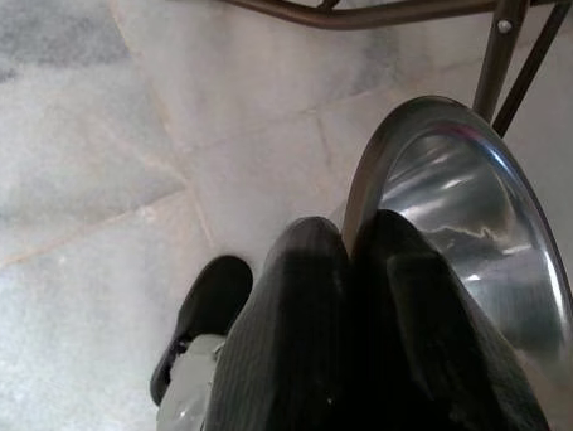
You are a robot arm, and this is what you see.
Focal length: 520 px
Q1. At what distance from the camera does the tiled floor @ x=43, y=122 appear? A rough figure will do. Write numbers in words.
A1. six hundred twenty-eight millimetres

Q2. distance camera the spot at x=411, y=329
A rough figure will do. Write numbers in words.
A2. sixty-four millimetres

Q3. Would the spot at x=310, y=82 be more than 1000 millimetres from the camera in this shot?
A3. no

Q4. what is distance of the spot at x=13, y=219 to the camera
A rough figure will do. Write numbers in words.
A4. six hundred sixteen millimetres

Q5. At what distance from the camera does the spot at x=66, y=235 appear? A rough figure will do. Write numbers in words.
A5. six hundred twenty-five millimetres

